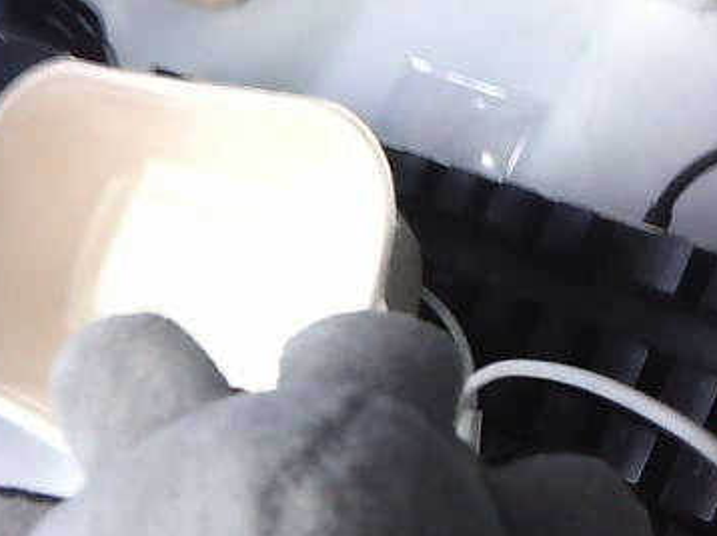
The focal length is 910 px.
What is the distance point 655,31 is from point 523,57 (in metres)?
0.047

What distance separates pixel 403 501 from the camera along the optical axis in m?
0.079

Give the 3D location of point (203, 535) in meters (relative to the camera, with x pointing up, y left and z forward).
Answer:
(-0.022, 0.013, 0.075)

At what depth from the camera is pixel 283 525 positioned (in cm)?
7.4

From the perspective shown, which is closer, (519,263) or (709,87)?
(519,263)

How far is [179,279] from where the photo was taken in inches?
12.70

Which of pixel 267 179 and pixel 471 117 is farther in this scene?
pixel 471 117

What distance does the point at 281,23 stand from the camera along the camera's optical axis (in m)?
0.398

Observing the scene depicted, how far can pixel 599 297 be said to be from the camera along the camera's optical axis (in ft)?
0.812

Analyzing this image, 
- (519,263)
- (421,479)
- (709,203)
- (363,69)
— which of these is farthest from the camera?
(363,69)

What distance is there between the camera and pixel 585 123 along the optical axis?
31.2 centimetres

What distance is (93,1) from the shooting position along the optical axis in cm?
46.5

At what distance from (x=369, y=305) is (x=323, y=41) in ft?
0.648

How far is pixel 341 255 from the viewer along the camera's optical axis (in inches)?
10.98

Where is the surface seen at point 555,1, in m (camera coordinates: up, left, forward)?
(0.098, -0.073, 0.333)

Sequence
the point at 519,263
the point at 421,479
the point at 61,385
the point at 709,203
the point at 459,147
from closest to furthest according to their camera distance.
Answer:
1. the point at 421,479
2. the point at 61,385
3. the point at 519,263
4. the point at 709,203
5. the point at 459,147

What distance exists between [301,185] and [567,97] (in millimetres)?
104

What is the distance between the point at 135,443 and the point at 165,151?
9.33 inches

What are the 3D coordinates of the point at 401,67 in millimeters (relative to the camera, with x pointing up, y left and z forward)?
(80, -17, 358)

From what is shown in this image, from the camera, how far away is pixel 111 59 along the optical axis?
0.439m

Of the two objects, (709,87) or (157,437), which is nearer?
(157,437)

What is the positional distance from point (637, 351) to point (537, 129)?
11.0 centimetres

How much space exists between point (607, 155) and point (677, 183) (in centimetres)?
4.8
